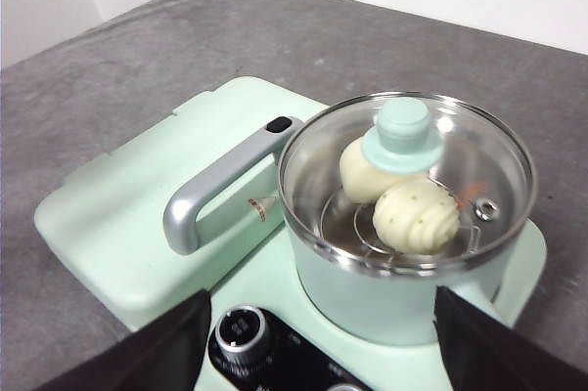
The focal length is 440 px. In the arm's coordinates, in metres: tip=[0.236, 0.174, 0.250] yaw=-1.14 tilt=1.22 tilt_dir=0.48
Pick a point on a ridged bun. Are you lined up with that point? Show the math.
Ridged bun: pixel (420, 216)
Spot straight below the gripper: below the picture
Error right in the picture ≈ 0.050 m
Error up in the picture ≈ 0.128 m
Picture right, in the arm's axes = (cos(yaw), sin(yaw)) = (cos(-1.14), sin(-1.14)) = (0.418, -0.909)
Picture up, in the arm's axes = (-sin(yaw), cos(yaw)) = (0.909, 0.418)
Move = error right × picture right + error up × picture up = 0.050 × (0.418, -0.909) + 0.128 × (0.909, 0.418) = (0.137, 0.008) m
Goal = tip + move = (0.236, 0.174) + (0.137, 0.008) = (0.373, 0.182) m
Distance to move = √(0.137² + 0.008²) = 0.137 m
Lined up (within 0.02 m)? 0.137 ≥ 0.02, so no
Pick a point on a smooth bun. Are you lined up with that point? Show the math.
Smooth bun: pixel (364, 173)
Spot straight below the gripper: below the picture
Error right in the picture ≈ 0.018 m
Error up in the picture ≈ 0.173 m
Picture right, in the arm's axes = (cos(yaw), sin(yaw)) = (cos(-1.14), sin(-1.14)) = (0.418, -0.909)
Picture up, in the arm's axes = (-sin(yaw), cos(yaw)) = (0.909, 0.418)
Move = error right × picture right + error up × picture up = 0.018 × (0.418, -0.909) + 0.173 × (0.909, 0.418) = (0.165, 0.056) m
Goal = tip + move = (0.236, 0.174) + (0.165, 0.056) = (0.401, 0.230) m
Distance to move = √(0.165² + 0.056²) = 0.174 m
Lined up (within 0.02 m)? 0.174 ≥ 0.02, so no
